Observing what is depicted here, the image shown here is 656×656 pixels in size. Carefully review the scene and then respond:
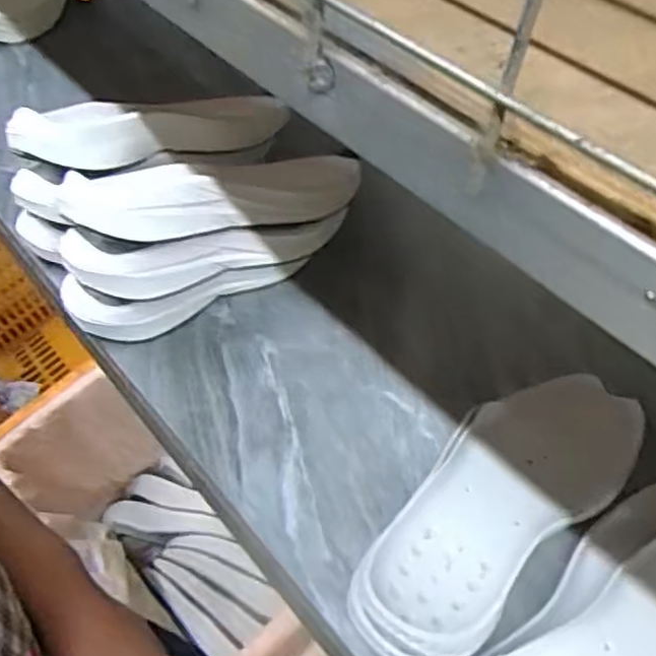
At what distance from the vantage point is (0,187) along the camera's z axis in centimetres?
72.9

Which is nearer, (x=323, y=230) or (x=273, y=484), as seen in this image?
(x=273, y=484)

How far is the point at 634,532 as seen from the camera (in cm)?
52.4

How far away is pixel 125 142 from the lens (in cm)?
59.7

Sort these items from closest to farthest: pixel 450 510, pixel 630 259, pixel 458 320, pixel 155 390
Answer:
pixel 630 259
pixel 450 510
pixel 155 390
pixel 458 320

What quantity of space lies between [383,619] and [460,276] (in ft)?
1.12

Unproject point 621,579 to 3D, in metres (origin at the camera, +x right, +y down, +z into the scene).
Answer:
(0.190, 0.162, 0.499)

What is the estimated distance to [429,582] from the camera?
0.47 metres

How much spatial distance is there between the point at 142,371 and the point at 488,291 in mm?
319

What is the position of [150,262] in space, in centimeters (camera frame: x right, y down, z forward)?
(-13.5, -5.0, 54.4)

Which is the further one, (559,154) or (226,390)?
(226,390)

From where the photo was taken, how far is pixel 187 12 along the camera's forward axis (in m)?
0.26

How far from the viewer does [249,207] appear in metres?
0.58

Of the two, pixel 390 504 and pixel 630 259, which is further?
pixel 390 504

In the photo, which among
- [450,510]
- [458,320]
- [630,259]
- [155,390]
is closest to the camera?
[630,259]

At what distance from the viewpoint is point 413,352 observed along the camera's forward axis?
2.343 feet

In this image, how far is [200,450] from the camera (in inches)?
22.05

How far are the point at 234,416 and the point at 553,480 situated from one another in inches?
9.62

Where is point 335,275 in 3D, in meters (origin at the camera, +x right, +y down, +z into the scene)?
(0.007, -0.052, 0.720)

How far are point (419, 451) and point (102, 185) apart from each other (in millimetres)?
318

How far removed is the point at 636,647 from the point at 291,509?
23.1cm

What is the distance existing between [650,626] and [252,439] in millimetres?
291

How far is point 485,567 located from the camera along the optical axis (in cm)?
48.1
